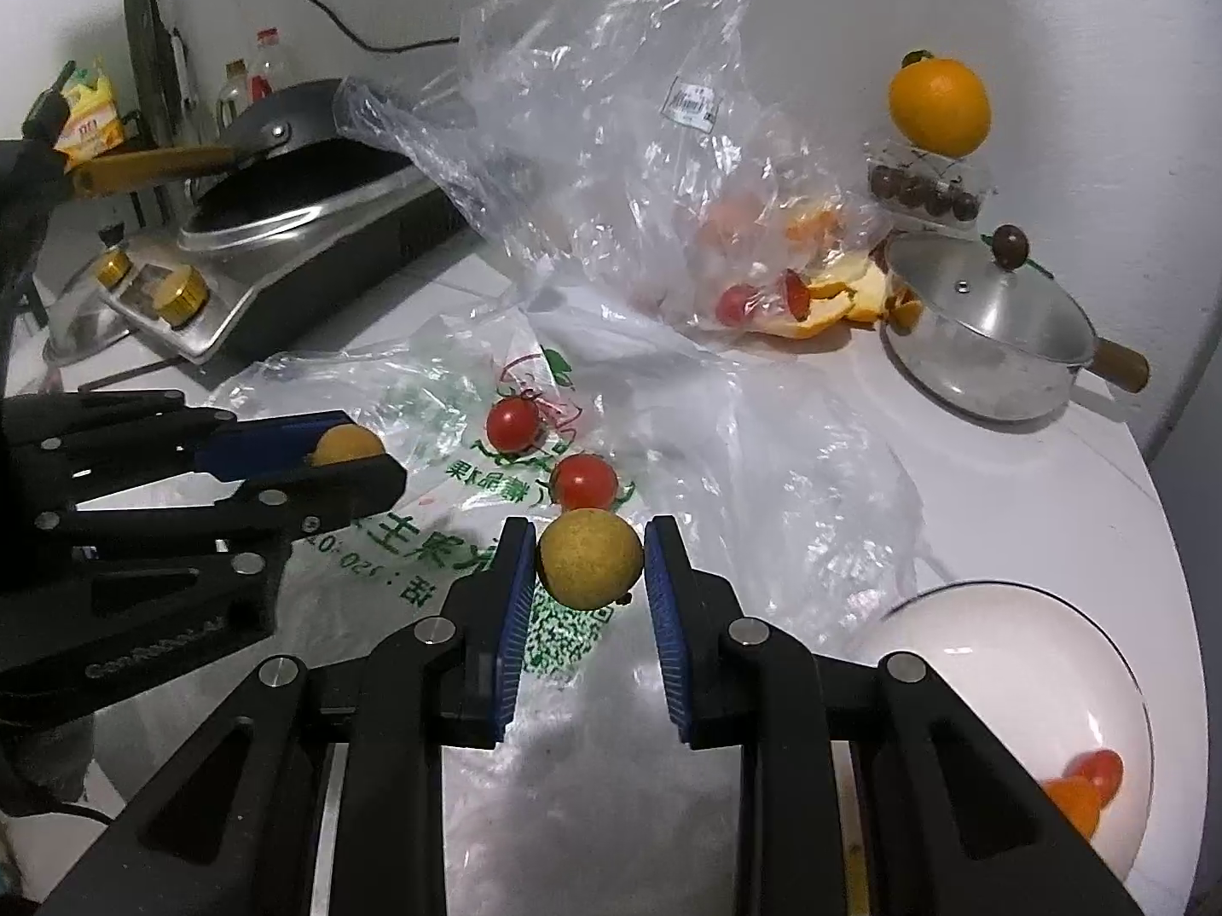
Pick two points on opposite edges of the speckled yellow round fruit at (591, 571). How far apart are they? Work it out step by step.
Actual size ≈ 2.3 cm
Edge pixels: (589, 508), (593, 609)
Apparent size = √((593 − 589)² + (609 − 508)²) = 101 px
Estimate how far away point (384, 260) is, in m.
0.401
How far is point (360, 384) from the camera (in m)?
0.276
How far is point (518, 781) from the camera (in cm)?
14.1
